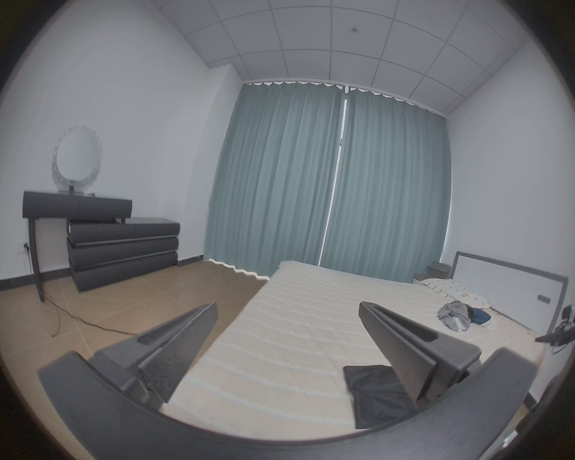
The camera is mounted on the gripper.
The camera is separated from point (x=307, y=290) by 0.94 metres.
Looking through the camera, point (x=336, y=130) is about 1.73 metres away.
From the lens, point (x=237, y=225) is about 2.02 metres away.
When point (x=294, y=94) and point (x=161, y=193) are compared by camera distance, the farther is point (x=294, y=94).
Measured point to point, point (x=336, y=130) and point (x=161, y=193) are 2.32 metres apart.
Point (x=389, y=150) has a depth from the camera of 1.63 metres.
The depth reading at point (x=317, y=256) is 1.85 metres.
